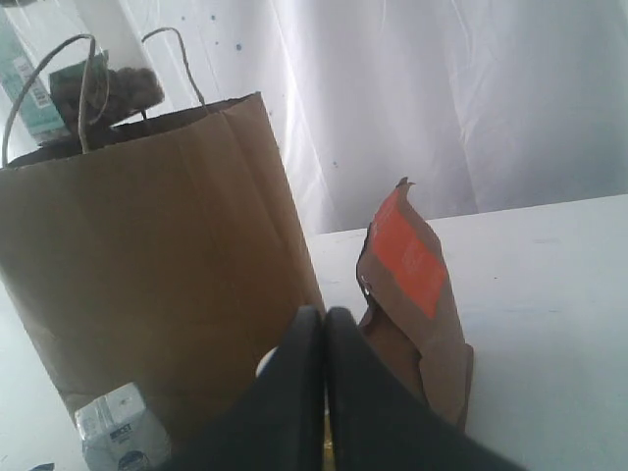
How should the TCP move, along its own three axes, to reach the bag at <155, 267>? left 4.1 inches / down 3.0 inches / forward 7.7 inches
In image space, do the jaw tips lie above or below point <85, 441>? above
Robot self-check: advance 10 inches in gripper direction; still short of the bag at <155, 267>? nope
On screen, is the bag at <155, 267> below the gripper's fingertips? nope
